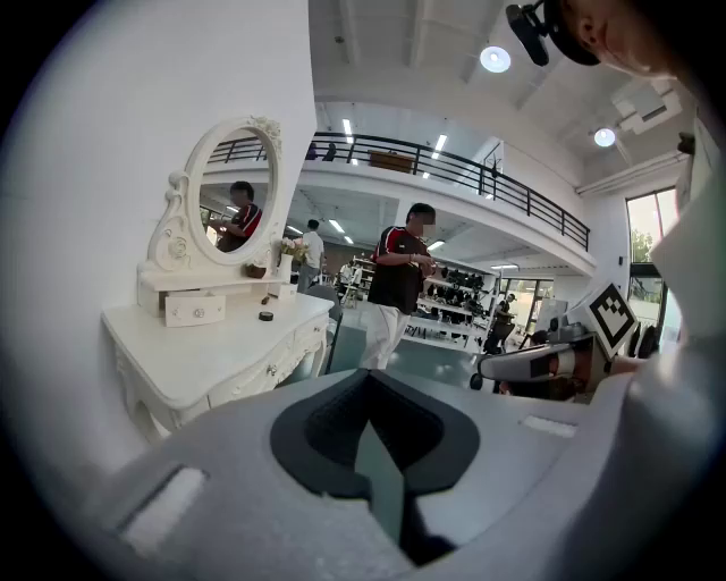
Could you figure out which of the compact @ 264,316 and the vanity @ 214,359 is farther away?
I'd go with the compact.

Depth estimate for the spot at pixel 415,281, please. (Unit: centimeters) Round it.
Maybe 138 cm.

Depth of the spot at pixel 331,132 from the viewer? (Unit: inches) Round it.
The camera is 116 in from the spot at pixel 331,132.

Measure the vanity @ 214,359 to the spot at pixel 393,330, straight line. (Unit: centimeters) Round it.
The distance is about 119 cm.

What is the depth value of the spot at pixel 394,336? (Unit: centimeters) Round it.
Somewhere near 134 cm.

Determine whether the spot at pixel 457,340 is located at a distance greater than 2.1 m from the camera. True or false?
True

